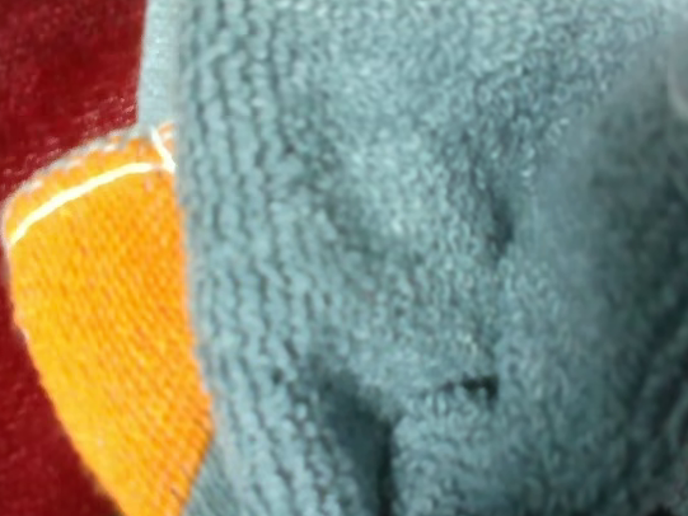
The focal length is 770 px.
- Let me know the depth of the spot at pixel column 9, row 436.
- Roughly 14.1 cm
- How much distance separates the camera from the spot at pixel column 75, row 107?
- Roughly 13.1 cm
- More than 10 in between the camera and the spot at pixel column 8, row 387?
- No
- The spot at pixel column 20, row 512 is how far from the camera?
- Roughly 14.3 cm
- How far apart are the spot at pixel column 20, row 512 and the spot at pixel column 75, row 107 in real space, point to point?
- Roughly 7.4 cm
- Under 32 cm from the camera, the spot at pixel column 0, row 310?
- Yes
